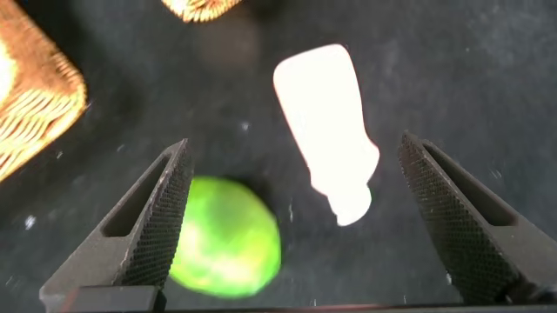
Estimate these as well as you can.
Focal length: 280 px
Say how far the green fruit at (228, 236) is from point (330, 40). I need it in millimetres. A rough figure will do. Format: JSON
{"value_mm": 158}
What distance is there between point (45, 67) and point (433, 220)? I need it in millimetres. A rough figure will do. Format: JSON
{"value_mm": 210}
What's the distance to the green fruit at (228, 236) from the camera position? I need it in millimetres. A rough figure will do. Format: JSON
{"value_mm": 150}
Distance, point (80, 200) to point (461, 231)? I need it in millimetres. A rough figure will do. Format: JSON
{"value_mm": 217}
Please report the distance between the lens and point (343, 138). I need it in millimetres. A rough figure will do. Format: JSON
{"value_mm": 189}
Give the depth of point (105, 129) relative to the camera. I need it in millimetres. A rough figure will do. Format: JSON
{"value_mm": 192}
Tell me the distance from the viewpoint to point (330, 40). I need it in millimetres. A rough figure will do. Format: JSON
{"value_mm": 211}
